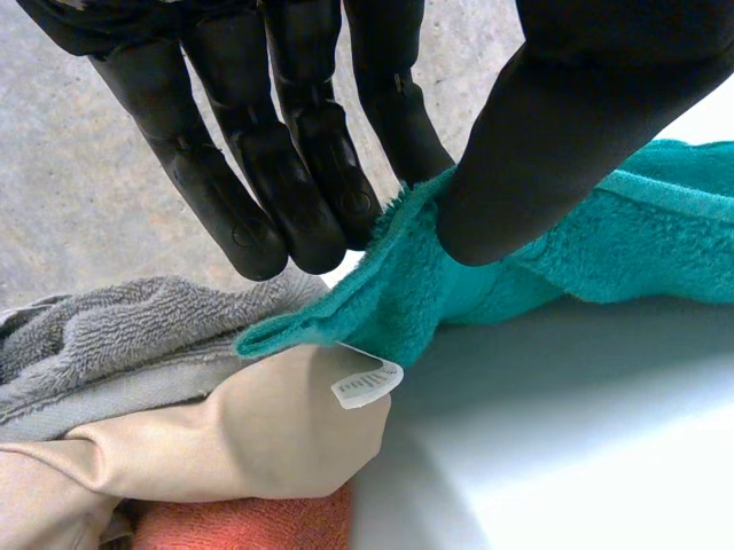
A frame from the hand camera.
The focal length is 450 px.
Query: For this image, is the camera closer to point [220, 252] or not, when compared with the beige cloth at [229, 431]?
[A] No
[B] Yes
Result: A
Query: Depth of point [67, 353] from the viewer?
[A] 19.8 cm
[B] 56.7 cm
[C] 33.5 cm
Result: A
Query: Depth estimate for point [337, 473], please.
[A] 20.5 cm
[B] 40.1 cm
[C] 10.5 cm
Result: A
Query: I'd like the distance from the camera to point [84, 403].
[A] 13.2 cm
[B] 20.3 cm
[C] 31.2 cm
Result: B
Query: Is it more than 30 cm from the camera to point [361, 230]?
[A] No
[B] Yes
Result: A
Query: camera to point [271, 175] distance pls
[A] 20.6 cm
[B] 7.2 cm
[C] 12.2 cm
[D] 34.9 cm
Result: C
